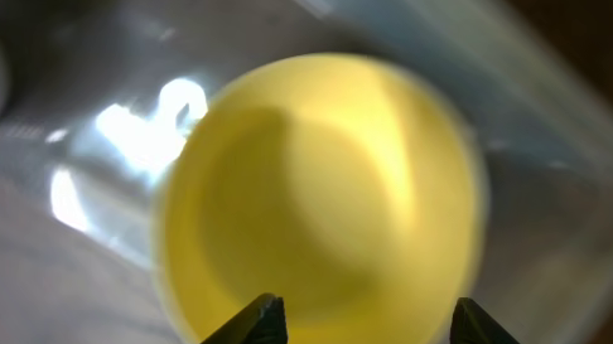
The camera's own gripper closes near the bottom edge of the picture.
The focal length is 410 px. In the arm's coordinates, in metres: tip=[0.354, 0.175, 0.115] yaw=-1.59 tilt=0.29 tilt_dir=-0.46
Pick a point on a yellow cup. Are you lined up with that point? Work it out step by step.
Yellow cup: at (321, 200)
Where the gripper would land: (338, 225)
Offset right in the image ≈ -0.007 m
Offset up in the image ≈ 0.012 m
Image right, in the arm's axes = (cos(yaw), sin(yaw)) = (cos(-1.59), sin(-1.59)) = (-0.019, -1.000)
Image up, in the arm's axes = (-sin(yaw), cos(yaw)) = (1.000, -0.019)
Move = offset right × image right + offset up × image up = -0.007 × (-0.019, -1.000) + 0.012 × (1.000, -0.019) = (0.012, 0.007) m
Goal = tip + move = (0.354, 0.175) + (0.012, 0.007) = (0.366, 0.182) m
Distance to move = √(0.012² + 0.007²) = 0.014 m
Lined up (within 0.02 m)? 0.014 < 0.02, so yes
